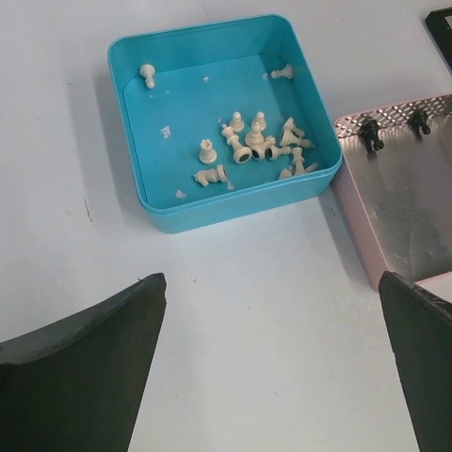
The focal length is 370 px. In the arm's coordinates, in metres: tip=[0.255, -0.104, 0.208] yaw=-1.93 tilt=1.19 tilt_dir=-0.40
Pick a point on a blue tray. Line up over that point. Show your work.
Blue tray: pixel (214, 66)
Where the gripper would land: (254, 314)
Gap right in the image ~ -0.049 m
Gap up in the image ~ 0.269 m
Image right, in the arm's axes = (cos(yaw), sin(yaw)) = (cos(-1.93), sin(-1.93)) = (-0.352, -0.936)
Image up, in the arm's axes = (-sin(yaw), cos(yaw)) = (0.936, -0.352)
Move = gap right * image right + gap up * image up = -0.049 * (-0.352, -0.936) + 0.269 * (0.936, -0.352) = (0.269, -0.049) m
Target = tip + move = (0.255, -0.104) + (0.269, -0.049) = (0.524, -0.153) m
Distance to move = sqrt(0.269**2 + (-0.049)**2) = 0.273 m
Lined up already (within 0.02 m)? 0.273 >= 0.02, so no
